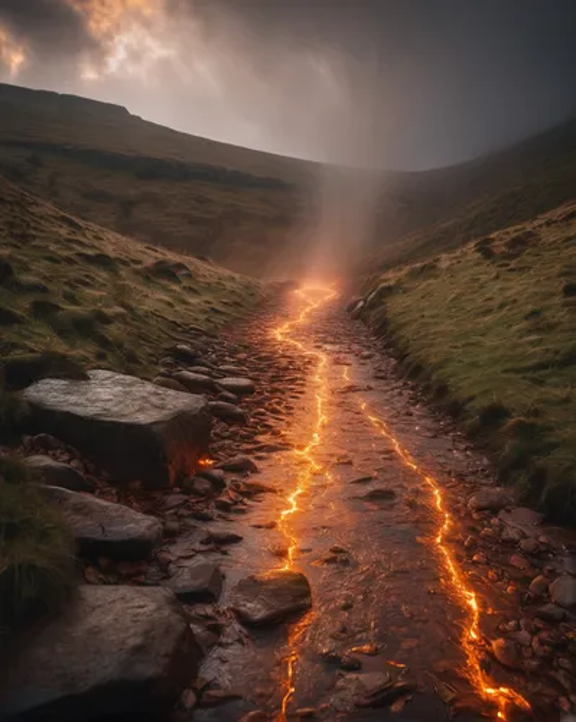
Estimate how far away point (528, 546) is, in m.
6.953
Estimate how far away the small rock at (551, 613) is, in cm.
568.0
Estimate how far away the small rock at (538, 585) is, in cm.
617.2
